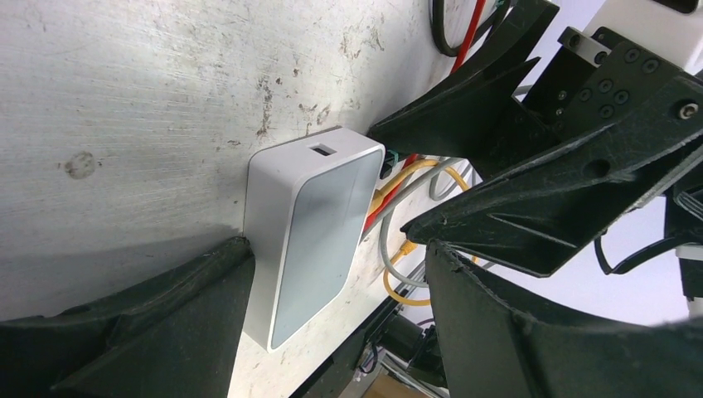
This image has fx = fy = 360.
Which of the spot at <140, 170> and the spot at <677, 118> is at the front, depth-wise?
spot at <140, 170>

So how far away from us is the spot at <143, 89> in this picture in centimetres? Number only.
8.7

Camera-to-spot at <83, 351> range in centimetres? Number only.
5.6

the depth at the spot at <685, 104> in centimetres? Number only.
12.9

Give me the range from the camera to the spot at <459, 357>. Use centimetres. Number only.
9.9

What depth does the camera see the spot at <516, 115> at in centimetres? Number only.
21.0

